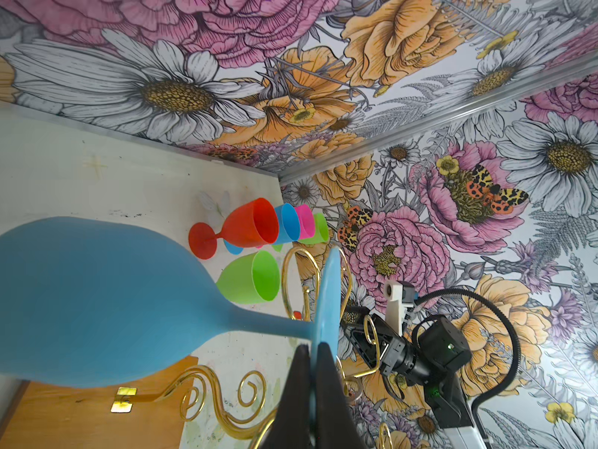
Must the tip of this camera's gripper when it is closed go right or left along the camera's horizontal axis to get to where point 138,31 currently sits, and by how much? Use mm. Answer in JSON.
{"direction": "left", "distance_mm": 188}

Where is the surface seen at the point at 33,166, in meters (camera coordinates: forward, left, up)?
(0.344, 0.340, 0.070)

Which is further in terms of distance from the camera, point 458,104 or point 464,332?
point 464,332

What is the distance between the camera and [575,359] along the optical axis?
66.1 cm

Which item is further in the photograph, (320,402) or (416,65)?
(416,65)

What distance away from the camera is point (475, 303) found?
75.2cm

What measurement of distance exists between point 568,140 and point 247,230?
879mm

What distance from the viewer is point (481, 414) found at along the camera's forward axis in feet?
2.512

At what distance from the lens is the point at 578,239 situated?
0.642 meters

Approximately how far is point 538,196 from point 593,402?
0.543m

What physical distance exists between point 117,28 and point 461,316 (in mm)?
984

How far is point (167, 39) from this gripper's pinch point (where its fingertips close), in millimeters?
374

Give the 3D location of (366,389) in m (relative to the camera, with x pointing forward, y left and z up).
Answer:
(0.910, -0.247, -0.556)

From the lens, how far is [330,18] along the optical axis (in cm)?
33.7

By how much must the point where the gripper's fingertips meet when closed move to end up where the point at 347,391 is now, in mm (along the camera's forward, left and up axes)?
(805, -168, -506)

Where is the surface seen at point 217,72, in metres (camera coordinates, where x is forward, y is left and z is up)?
(0.382, 0.122, 0.214)

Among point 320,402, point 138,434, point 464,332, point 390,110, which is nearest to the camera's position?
point 320,402

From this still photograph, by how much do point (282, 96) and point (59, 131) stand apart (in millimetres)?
342

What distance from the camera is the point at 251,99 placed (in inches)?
18.44

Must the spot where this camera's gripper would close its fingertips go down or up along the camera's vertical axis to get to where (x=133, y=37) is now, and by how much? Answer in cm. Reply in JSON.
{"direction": "up", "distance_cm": 25.1}

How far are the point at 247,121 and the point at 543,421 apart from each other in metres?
1.112

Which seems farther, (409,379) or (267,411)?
(267,411)

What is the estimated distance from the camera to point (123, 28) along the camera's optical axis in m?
0.287

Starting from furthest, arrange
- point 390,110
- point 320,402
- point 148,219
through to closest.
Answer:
point 390,110, point 148,219, point 320,402

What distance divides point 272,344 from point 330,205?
0.483 m

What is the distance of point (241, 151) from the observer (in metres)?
0.686

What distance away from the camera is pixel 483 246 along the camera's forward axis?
0.737 meters
